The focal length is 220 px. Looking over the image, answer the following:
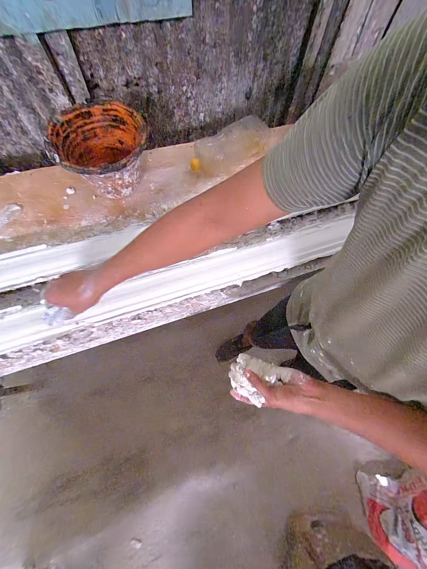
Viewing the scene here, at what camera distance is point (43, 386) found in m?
1.117

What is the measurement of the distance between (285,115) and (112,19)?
36.09 inches

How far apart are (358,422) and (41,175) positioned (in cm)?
102.5

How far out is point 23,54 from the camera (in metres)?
0.776

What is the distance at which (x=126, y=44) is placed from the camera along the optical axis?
2.713 feet

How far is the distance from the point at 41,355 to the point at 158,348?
2.833 ft

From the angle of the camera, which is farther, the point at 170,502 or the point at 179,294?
the point at 170,502

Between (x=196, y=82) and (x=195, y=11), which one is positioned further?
(x=196, y=82)

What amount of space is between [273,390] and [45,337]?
20.12 inches

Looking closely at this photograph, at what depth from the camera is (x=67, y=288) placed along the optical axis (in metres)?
0.410

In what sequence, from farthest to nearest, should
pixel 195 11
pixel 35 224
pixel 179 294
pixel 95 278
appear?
pixel 195 11 > pixel 35 224 > pixel 179 294 > pixel 95 278

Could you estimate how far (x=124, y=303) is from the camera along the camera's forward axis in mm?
548

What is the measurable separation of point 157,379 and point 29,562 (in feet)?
2.796

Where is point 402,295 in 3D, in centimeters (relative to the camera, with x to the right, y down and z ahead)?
(19.2, 1.1, 22.4)

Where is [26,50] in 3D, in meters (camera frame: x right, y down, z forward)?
(-0.648, -0.810, 0.765)

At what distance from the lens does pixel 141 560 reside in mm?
1008

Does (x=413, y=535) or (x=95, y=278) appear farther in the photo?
(x=413, y=535)

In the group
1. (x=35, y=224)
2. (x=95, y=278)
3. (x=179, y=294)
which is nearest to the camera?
(x=95, y=278)

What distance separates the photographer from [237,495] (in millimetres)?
1107

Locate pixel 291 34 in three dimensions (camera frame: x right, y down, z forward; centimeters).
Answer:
(34.9, -111.7, 98.7)

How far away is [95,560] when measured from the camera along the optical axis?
99.2 centimetres

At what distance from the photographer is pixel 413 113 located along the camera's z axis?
0.150 metres

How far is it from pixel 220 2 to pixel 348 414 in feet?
4.399
